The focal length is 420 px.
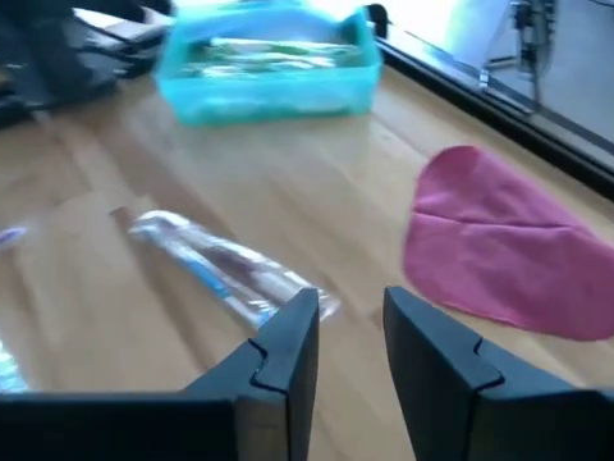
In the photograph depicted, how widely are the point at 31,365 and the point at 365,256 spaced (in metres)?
0.289

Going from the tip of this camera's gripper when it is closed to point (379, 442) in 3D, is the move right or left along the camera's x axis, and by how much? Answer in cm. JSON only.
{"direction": "right", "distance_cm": 3.7}

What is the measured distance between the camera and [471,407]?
59 millimetres

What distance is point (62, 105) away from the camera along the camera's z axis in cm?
53.7

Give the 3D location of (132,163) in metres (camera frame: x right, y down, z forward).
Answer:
(-0.196, -0.076, 0.473)

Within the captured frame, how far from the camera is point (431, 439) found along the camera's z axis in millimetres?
74

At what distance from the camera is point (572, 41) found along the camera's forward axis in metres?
2.158

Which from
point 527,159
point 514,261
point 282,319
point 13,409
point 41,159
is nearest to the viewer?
point 13,409

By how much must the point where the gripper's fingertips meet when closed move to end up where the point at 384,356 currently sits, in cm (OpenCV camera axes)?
(4.7, 8.0, 21.4)

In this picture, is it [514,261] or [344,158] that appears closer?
[514,261]

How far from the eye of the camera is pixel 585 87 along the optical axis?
1.898 m

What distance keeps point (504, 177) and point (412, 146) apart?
107mm

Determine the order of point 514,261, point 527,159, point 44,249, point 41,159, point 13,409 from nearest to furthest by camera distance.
point 13,409
point 514,261
point 44,249
point 527,159
point 41,159

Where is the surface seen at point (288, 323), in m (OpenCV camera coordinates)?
(-0.004, 0.018, 0.082)

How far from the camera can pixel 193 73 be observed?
551mm

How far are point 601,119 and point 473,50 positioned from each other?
0.695 m

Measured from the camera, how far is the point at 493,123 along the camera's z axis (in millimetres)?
482

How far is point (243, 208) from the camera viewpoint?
42.5cm

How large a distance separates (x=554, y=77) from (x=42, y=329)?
2.292 meters

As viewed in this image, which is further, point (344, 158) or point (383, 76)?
point (383, 76)

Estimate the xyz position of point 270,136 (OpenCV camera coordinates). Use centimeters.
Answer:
(-4.2, -11.1, 49.2)

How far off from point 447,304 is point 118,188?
13.88 inches

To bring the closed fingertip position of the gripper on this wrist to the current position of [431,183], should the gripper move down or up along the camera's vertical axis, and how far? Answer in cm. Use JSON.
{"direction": "up", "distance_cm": 6.7}

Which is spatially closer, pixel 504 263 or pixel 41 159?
pixel 504 263

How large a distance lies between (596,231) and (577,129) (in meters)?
1.653

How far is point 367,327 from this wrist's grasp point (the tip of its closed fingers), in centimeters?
24.1

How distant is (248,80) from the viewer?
46.0 cm
